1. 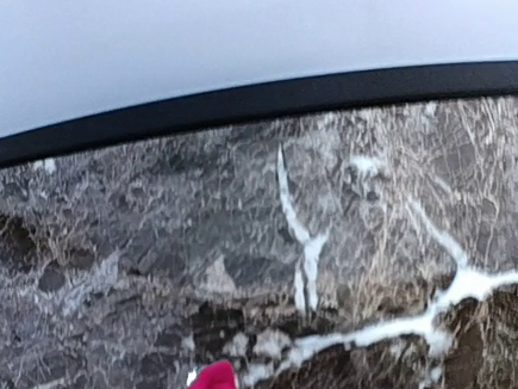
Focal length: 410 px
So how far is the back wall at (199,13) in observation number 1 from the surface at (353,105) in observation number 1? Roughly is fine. ~3 in
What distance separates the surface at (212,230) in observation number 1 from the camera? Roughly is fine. ~7 in
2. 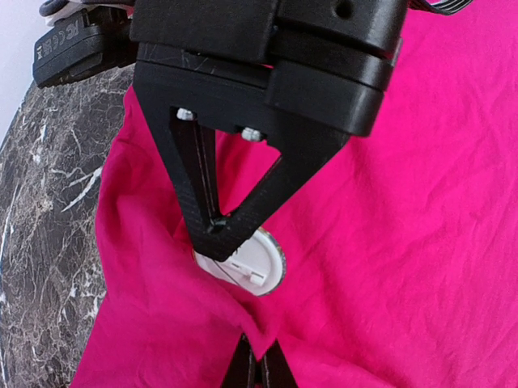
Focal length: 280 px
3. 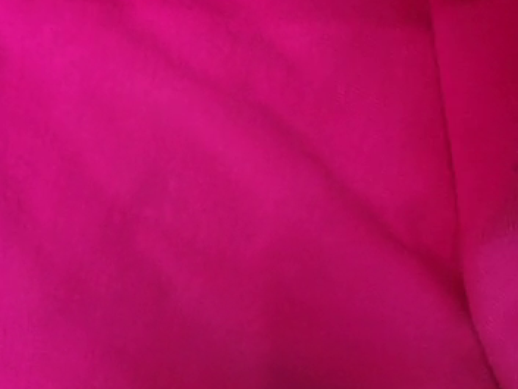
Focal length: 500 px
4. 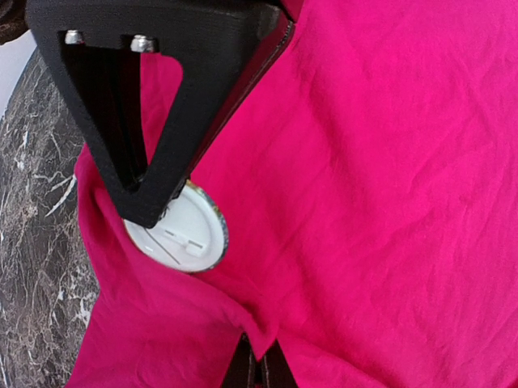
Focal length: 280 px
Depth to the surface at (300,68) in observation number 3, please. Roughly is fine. ~3 in
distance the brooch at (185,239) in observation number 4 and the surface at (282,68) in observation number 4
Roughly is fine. ~5 in
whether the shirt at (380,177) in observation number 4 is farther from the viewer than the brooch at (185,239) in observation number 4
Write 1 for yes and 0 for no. 1
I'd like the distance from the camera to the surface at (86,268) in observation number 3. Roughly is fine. ~3 in
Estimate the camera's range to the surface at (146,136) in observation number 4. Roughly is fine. ~7 in
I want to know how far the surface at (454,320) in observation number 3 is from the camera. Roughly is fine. ~4 in
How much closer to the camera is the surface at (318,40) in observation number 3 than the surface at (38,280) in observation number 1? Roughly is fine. 4 in
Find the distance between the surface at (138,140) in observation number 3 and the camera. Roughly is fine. ~3 in
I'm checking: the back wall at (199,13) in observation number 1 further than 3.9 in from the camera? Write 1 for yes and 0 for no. 1
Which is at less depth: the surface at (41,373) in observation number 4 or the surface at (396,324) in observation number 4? the surface at (396,324) in observation number 4
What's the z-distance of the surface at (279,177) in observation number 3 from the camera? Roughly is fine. ~3 in
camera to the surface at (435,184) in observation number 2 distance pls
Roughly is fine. ~6 in
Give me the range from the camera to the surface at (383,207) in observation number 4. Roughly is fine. ~6 in
